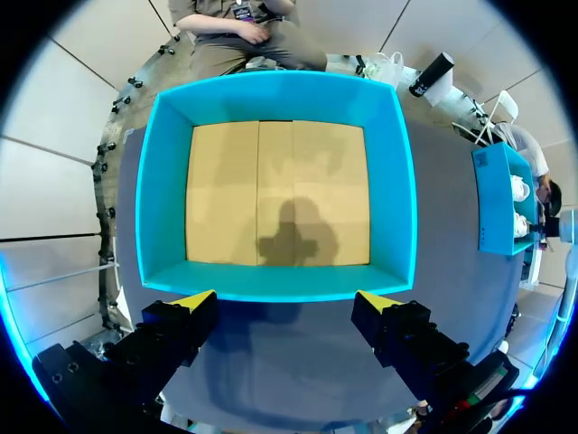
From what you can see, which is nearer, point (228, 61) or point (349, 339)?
point (349, 339)

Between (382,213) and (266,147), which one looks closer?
(382,213)

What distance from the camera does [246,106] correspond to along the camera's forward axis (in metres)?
0.28

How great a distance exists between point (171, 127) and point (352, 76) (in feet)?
1.00

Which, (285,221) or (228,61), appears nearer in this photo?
(285,221)

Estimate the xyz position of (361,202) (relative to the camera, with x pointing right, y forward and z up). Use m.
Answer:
(0.140, 0.340, 0.034)

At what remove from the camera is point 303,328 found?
343 millimetres

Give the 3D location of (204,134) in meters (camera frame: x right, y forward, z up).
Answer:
(-0.169, 0.336, 0.178)

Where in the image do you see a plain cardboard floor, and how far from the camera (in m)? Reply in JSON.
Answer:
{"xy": [271, 189], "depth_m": 0.338}

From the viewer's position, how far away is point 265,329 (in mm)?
342

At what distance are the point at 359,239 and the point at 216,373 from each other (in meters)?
0.47

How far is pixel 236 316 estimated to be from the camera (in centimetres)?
34.2

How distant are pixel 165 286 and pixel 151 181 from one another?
0.15m

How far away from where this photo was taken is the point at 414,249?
0.673 ft

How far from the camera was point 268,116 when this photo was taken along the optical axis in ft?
1.06

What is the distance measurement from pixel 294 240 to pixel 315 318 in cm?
16.6

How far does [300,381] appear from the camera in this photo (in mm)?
343

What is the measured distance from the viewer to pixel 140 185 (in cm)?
20.3
